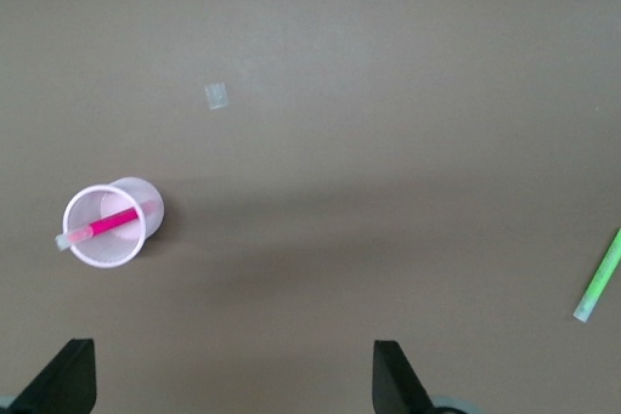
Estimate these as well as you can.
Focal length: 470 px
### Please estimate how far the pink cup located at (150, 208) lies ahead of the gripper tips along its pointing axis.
The pink cup located at (150, 208) lies ahead of the gripper tips, along the gripper axis, by 0.381 meters.

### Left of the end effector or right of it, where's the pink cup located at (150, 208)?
The side of the gripper that the pink cup located at (150, 208) is on is the left.

